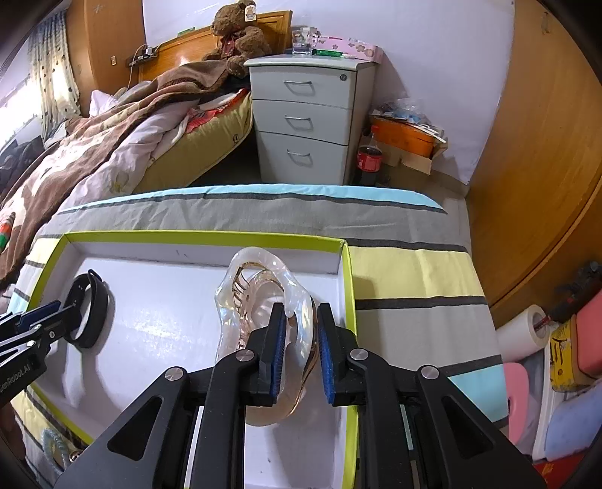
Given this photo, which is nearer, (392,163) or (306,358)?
(306,358)

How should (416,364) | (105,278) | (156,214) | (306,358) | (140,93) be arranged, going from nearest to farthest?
(306,358) < (416,364) < (105,278) < (156,214) < (140,93)

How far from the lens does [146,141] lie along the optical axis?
490mm

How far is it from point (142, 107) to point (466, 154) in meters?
1.533

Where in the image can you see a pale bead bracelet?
[53,444]

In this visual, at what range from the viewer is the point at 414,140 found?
2.656 feet

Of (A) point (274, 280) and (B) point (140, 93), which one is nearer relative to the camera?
(A) point (274, 280)

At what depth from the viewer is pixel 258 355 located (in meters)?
0.073

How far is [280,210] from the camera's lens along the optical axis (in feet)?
0.657

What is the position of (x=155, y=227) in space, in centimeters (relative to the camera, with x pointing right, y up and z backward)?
(-13.8, 2.5, -19.2)

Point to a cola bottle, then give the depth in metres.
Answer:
(371, 160), 0.843 metres

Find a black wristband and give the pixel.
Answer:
(94,312)

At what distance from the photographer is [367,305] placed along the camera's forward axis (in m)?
0.147

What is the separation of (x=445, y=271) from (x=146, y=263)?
246 millimetres

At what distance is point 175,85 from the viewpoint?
24.30 inches

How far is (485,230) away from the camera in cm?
69.0

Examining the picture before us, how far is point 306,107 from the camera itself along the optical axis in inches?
27.26

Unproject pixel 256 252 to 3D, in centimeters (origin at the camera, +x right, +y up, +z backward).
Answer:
(-2.3, 0.0, -12.5)

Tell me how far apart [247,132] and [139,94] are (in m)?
0.683

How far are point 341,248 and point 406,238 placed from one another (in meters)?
0.079
